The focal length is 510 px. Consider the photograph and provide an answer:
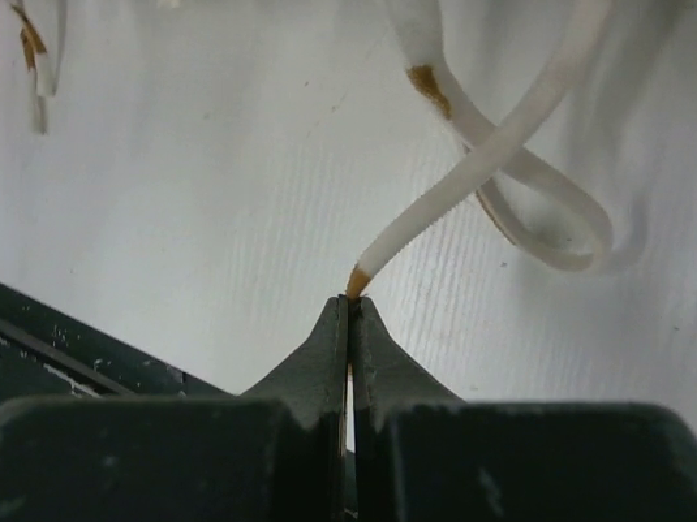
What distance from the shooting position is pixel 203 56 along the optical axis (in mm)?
277

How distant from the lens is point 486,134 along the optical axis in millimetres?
195

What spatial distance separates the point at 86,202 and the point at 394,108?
0.23 metres

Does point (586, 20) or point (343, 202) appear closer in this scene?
point (586, 20)

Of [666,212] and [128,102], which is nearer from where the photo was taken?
[666,212]

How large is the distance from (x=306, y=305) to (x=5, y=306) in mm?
303

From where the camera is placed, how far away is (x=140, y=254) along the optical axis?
318 mm

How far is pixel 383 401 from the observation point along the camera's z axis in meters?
0.08

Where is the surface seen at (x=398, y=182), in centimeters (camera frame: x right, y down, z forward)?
(2.2, -3.4, 22.2)

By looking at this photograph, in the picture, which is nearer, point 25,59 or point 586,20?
point 586,20

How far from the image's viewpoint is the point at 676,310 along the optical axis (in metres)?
0.17

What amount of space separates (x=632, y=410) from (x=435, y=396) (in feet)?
0.15

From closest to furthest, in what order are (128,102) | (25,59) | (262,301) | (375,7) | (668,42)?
(668,42)
(375,7)
(262,301)
(128,102)
(25,59)

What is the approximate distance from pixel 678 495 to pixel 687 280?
16.7cm

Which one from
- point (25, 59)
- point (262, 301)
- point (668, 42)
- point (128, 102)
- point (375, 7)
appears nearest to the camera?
point (668, 42)

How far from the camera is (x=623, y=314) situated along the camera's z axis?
17.9cm

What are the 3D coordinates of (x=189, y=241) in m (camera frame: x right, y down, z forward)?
(-0.091, -0.011, 0.294)

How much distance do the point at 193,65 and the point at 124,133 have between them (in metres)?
0.07

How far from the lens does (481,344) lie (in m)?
0.21

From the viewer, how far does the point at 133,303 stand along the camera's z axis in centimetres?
32.6

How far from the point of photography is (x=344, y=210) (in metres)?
0.24

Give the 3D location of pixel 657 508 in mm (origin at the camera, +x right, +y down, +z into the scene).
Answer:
(18, 15, 30)

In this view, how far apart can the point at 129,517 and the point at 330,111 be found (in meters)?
0.22
